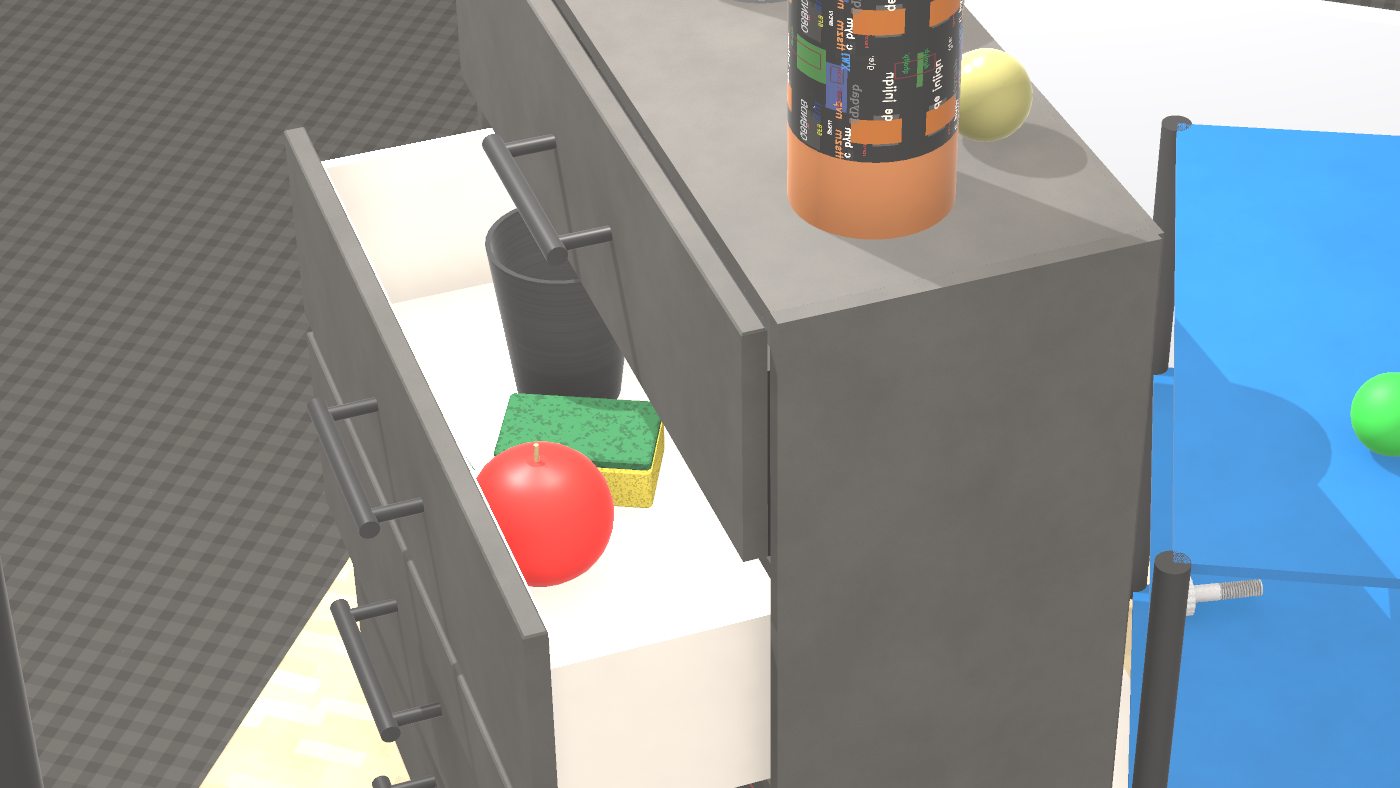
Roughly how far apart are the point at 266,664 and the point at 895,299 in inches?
67.34

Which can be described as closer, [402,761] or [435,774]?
[435,774]

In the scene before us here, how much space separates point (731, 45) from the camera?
1.450m

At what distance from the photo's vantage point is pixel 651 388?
144.2cm

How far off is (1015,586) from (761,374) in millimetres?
192

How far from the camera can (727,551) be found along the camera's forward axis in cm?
157.5

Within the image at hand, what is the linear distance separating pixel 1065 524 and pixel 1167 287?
479 mm

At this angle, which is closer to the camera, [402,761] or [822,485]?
[822,485]

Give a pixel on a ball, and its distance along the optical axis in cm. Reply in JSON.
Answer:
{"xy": [992, 95], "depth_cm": 134.7}

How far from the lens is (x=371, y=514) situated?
58.98 inches

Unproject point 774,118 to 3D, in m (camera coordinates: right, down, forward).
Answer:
(0.035, -0.129, 1.396)

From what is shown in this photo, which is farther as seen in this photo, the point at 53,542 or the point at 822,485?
the point at 53,542

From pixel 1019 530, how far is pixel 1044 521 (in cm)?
1.3

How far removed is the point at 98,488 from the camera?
3106 millimetres

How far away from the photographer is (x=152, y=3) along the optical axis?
12.893 ft

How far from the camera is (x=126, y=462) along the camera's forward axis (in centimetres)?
314.1

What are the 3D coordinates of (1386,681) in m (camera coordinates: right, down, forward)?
(0.379, 0.159, 1.645)

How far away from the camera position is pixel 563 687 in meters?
1.361
